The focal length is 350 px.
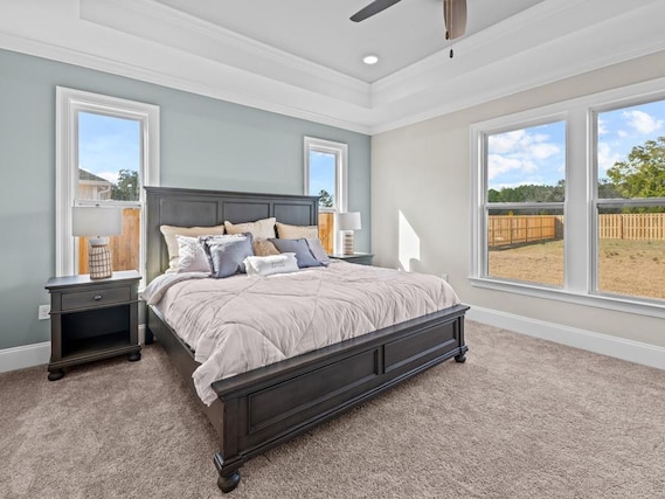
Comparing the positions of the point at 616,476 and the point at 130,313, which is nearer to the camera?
the point at 616,476

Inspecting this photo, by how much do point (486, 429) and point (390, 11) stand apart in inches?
126

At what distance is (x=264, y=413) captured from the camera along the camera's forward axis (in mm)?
1714

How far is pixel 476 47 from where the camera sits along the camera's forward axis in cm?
331

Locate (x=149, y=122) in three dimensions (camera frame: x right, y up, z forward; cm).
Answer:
(-181, 126, 349)

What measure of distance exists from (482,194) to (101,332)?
423 cm

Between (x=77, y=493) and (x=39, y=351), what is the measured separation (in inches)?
78.7

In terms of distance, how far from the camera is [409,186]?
16.0 ft

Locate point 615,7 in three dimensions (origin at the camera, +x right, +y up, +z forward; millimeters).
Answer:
(2024, 1730, 2447)

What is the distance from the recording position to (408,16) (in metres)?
2.99

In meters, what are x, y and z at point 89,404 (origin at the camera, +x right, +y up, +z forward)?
(-1.57, -1.01, 2.30)

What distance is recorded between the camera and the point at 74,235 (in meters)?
2.82

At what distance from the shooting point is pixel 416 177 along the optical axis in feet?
15.6

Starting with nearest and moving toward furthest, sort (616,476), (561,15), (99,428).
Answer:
(616,476) < (99,428) < (561,15)

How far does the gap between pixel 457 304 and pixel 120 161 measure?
342 centimetres

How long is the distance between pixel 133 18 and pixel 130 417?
9.72ft

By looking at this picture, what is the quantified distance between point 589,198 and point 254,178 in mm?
3513

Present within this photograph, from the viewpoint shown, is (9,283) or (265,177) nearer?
(9,283)

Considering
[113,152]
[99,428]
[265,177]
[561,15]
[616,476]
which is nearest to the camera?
[616,476]

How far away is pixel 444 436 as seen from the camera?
1.92m

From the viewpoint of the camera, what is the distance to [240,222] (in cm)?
399

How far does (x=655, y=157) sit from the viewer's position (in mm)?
2905

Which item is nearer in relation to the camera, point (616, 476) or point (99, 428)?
point (616, 476)
